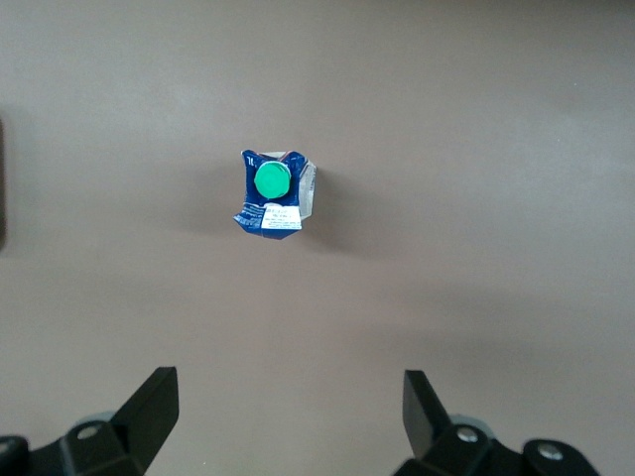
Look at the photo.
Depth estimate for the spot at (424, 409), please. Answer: 11.8 cm
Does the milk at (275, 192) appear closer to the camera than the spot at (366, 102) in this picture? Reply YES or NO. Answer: YES
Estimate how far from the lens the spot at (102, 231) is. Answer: 55.6 cm
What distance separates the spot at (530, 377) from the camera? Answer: 57.7 cm
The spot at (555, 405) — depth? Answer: 58.4 cm
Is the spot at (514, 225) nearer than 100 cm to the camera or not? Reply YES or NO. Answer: YES
